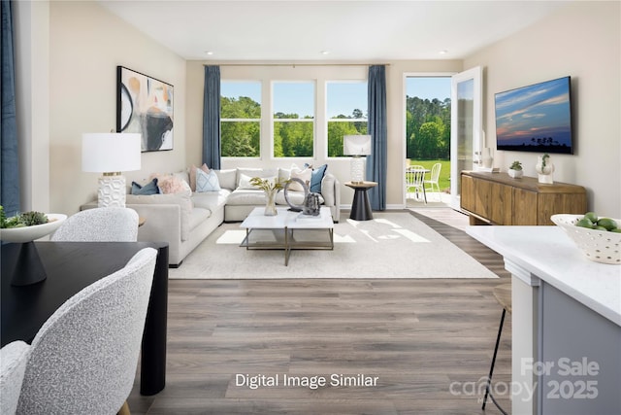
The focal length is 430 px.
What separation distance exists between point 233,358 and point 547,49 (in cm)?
491

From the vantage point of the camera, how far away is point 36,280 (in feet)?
4.55

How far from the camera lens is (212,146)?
298 inches

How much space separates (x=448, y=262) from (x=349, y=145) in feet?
10.5

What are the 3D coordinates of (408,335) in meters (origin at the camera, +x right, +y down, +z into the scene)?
(0.59, 0.77, 2.56)

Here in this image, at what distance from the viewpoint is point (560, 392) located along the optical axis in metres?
1.19

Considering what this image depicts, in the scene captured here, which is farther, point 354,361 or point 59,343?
point 354,361

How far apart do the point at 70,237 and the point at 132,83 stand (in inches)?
144

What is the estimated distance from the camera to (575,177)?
452 cm

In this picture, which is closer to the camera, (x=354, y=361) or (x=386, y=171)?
(x=354, y=361)

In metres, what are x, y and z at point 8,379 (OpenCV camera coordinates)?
(-0.52, 0.29, 0.73)

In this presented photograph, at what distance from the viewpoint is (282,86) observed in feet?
25.3

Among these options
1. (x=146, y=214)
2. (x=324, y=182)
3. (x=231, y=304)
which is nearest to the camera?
(x=231, y=304)

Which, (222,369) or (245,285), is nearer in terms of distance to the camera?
(222,369)

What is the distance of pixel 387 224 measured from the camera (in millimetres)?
6270

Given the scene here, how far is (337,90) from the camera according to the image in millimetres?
7723

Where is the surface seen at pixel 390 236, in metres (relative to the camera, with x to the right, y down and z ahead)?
(1.03, 0.37, 5.46)

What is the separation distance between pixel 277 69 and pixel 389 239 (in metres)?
3.99

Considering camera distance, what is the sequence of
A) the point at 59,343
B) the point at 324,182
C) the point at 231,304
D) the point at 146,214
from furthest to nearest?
the point at 324,182 → the point at 146,214 → the point at 231,304 → the point at 59,343

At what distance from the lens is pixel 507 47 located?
589cm

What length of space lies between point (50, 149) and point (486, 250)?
4.44 meters

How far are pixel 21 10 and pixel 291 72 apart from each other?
497 centimetres

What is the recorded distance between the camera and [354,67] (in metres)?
7.57
